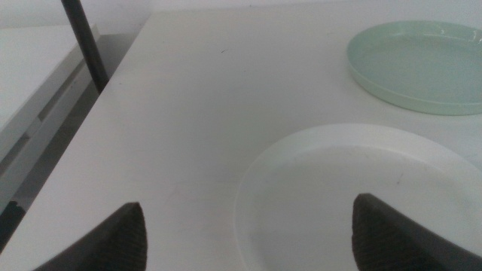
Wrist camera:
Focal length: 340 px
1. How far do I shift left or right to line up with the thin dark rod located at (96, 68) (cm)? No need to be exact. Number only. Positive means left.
18
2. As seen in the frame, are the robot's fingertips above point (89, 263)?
yes
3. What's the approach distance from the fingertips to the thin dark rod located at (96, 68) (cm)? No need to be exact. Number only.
32
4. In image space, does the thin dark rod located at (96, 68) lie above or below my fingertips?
above
